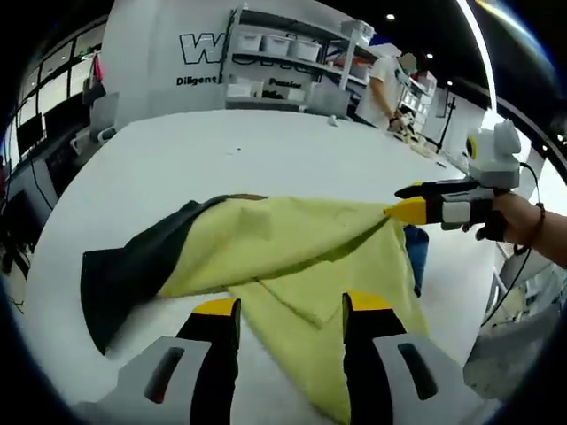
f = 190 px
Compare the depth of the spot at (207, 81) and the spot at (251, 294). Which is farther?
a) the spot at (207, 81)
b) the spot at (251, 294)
a)
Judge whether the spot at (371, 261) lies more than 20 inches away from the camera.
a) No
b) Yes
a)
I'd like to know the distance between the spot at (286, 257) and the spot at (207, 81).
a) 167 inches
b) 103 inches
b)
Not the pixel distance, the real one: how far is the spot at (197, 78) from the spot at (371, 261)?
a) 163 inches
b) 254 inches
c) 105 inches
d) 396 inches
c)
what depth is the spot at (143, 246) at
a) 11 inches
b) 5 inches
b)
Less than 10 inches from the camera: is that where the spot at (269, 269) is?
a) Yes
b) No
a)
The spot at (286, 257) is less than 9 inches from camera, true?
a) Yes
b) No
a)
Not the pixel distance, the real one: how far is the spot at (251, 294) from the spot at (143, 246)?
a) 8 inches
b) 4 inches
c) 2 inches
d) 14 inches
b)
